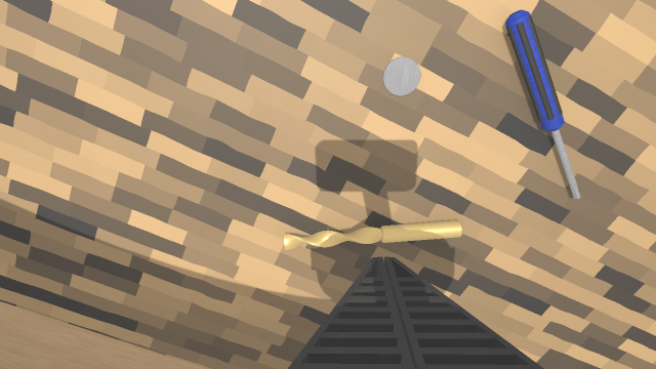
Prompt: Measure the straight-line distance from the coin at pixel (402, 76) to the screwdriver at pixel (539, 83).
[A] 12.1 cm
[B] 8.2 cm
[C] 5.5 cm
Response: B

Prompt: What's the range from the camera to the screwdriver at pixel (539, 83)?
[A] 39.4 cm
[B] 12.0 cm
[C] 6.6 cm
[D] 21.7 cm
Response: D

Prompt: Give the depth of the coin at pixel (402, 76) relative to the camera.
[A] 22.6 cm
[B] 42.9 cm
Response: A

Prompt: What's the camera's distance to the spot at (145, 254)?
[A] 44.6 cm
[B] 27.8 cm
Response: B

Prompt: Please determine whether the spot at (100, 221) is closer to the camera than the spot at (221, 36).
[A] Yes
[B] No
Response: B

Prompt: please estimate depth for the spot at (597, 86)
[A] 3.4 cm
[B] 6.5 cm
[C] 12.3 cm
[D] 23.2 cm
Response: D

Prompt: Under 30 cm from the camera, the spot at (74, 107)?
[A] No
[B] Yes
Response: B

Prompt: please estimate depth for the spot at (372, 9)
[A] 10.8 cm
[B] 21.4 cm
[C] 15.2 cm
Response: B

